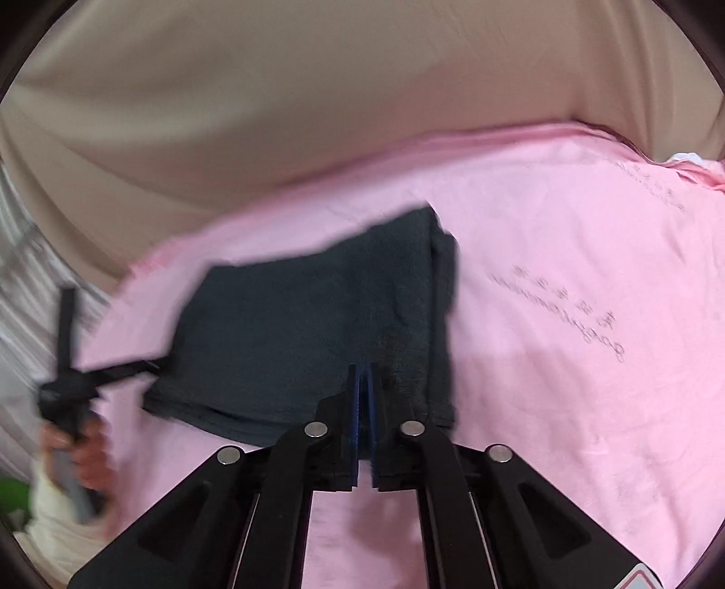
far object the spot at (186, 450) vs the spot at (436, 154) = spot at (436, 154)
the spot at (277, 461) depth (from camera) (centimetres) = 6.4
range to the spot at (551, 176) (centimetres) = 22.3
